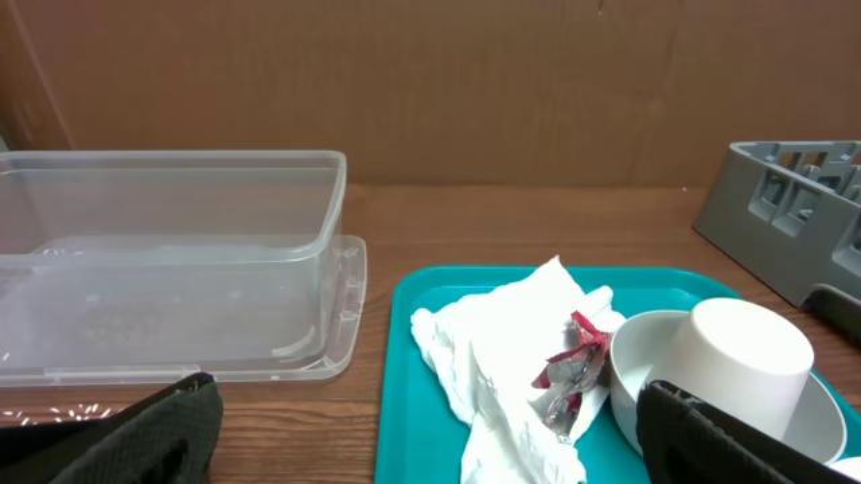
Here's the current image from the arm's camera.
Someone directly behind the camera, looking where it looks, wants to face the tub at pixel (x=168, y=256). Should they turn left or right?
left

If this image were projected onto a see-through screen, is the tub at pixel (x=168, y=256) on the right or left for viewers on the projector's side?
left

